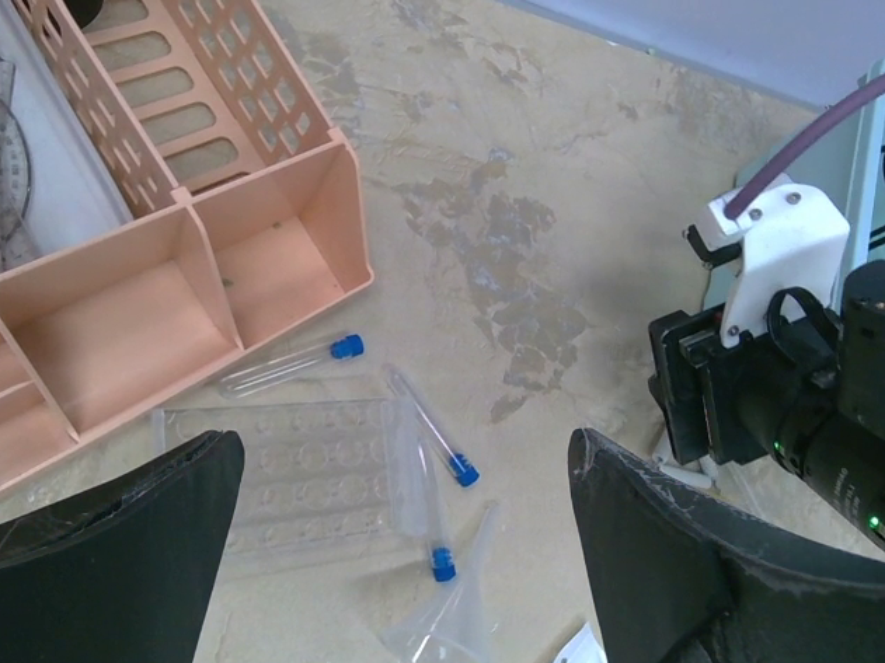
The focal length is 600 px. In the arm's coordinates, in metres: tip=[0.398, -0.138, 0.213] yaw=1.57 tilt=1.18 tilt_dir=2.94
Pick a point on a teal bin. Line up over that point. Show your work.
Teal bin: pixel (839, 167)
Going straight down, the gripper lands at: (250, 489)
Gap right in the image ≈ 0.372 m
Gap up in the image ≈ 0.232 m
Image right, in the arm's axes = (cos(yaw), sin(yaw)) = (cos(1.57), sin(1.57)) = (0.001, 1.000)
Image up, in the arm's axes = (-sin(yaw), cos(yaw)) = (-1.000, 0.001)
Move = gap right × image right + gap up × image up = 0.372 × (0.001, 1.000) + 0.232 × (-1.000, 0.001) = (-0.232, 0.372) m
Target = tip + move = (0.398, -0.138) + (-0.232, 0.372) = (0.166, 0.234) m
Length of the move = √((-0.232)² + 0.372²) = 0.438 m
Lined up before moving (within 0.02 m)? 0.438 ≥ 0.02, so no
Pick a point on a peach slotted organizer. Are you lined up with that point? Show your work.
Peach slotted organizer: pixel (46, 349)
Going straight down, the gripper lands at: (250, 489)
Gap right in the image ≈ -0.100 m
Gap up in the image ≈ 0.055 m
Image right, in the arm's axes = (cos(yaw), sin(yaw)) = (cos(1.57), sin(1.57)) = (0.001, 1.000)
Image up, in the arm's axes = (-sin(yaw), cos(yaw)) = (-1.000, 0.001)
Move = gap right × image right + gap up × image up = -0.100 × (0.001, 1.000) + 0.055 × (-1.000, 0.001) = (-0.055, -0.100) m
Target = tip + move = (0.398, -0.138) + (-0.055, -0.100) = (0.343, -0.238) m
Length of the move = √((-0.055)² + (-0.100)²) = 0.114 m
Lined up (within 0.02 m)? 0.114 ≥ 0.02, so no
